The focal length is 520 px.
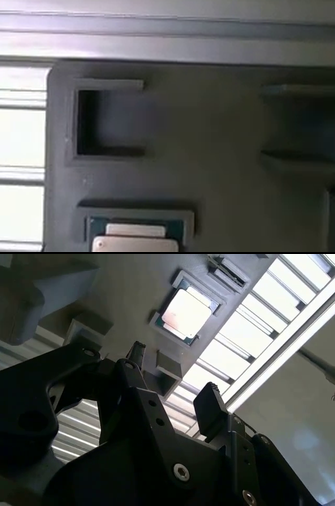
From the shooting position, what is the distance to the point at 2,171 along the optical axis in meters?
0.264

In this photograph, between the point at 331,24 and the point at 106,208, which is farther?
the point at 331,24

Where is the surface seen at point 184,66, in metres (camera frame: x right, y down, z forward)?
(0.008, -0.030, 0.262)

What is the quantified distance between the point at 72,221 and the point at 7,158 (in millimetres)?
48

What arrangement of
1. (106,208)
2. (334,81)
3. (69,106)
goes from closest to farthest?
1. (69,106)
2. (106,208)
3. (334,81)

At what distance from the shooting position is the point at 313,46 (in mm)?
271

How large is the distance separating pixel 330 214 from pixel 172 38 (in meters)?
0.119

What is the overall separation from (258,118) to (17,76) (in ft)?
0.410

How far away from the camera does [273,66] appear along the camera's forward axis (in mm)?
270

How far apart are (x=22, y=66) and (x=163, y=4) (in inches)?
3.11

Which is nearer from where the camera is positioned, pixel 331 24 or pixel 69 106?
pixel 69 106

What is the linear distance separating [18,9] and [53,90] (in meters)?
0.046

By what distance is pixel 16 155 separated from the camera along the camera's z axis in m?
0.263

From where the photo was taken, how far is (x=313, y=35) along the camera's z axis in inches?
10.71

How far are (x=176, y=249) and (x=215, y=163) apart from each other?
4.7 cm

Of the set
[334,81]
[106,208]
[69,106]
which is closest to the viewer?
[69,106]

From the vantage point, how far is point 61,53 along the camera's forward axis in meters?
0.261

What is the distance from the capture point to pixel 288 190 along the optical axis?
269 mm

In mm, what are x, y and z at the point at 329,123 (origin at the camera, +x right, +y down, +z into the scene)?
(75, -1, 249)

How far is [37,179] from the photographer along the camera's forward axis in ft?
0.868

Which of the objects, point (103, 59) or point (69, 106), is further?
point (103, 59)

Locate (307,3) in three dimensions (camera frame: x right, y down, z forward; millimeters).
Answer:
(71, -63, 270)

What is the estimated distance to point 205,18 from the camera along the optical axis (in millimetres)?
267
